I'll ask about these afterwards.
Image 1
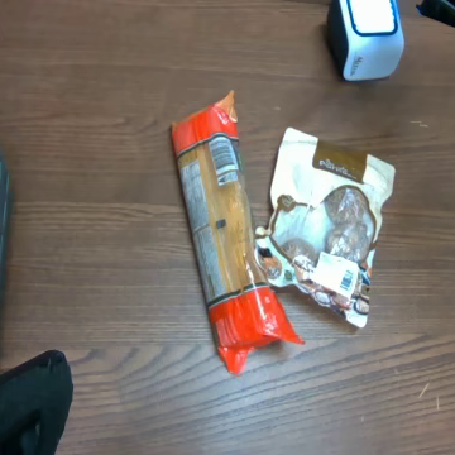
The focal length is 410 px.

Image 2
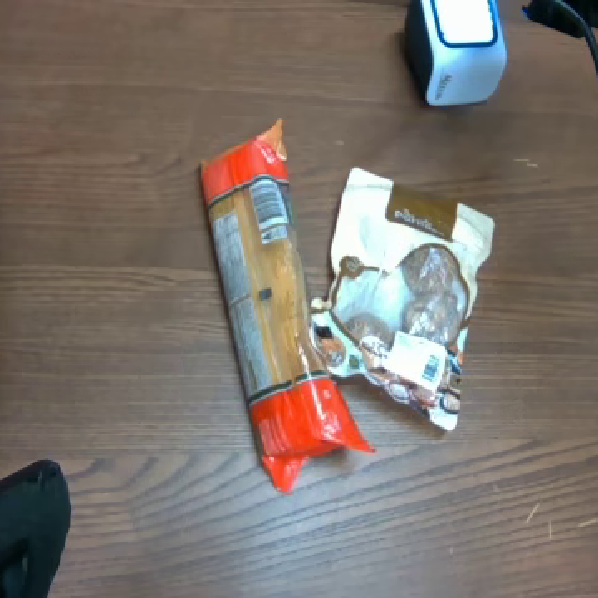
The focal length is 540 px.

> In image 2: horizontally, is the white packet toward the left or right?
right
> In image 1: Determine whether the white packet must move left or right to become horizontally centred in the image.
left
